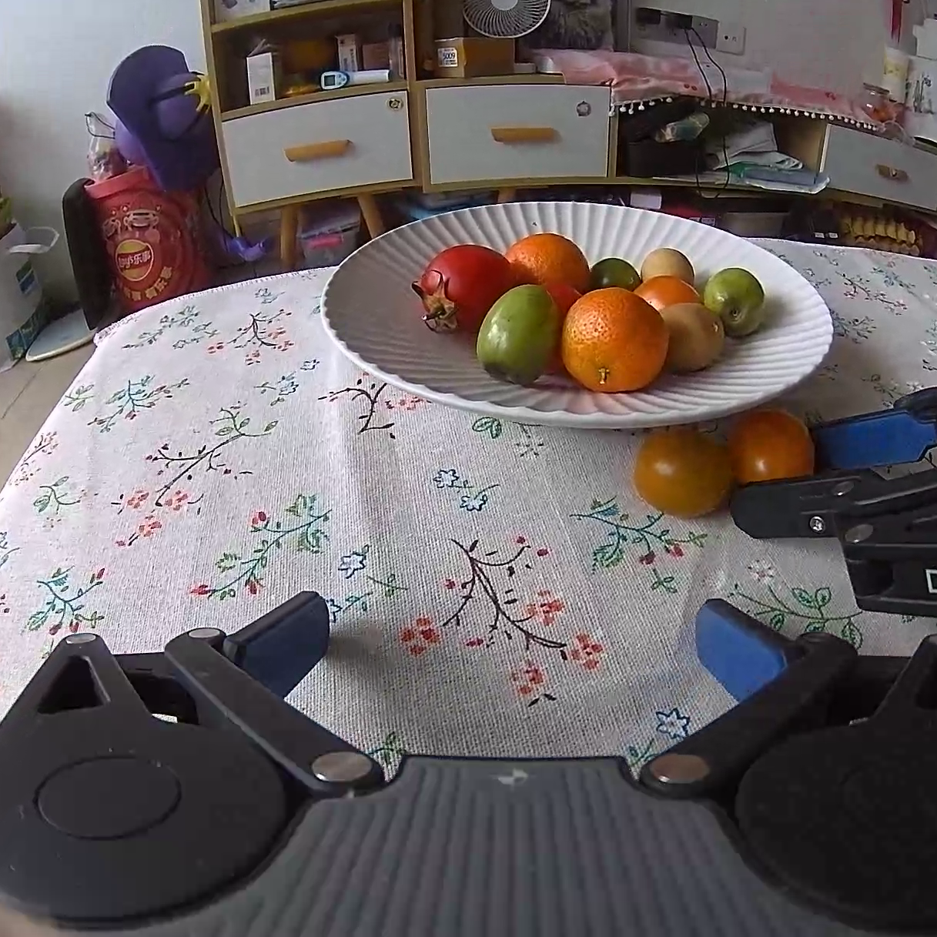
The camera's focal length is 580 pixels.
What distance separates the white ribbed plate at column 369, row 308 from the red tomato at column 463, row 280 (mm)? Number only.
38

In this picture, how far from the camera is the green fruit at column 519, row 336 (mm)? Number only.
180

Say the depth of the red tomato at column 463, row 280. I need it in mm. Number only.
209

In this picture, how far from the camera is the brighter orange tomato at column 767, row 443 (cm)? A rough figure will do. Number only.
17

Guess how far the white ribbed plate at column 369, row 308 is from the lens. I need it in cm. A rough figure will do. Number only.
21

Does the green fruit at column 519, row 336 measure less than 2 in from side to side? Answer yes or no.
Yes

